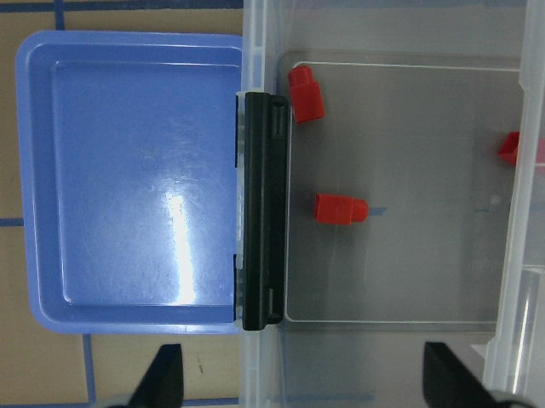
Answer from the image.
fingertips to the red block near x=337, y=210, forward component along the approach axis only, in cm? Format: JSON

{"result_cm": 27.6}

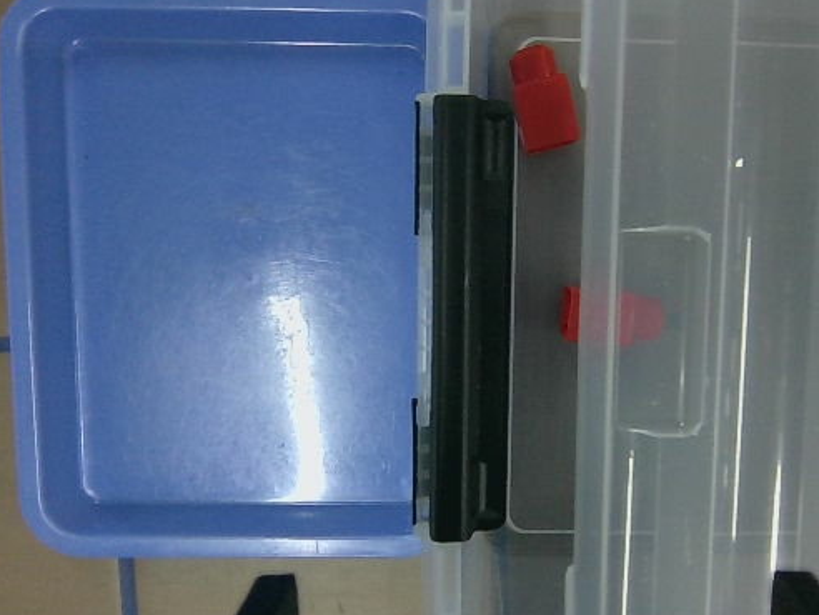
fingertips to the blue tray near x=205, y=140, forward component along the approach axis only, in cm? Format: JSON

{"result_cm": 31.8}

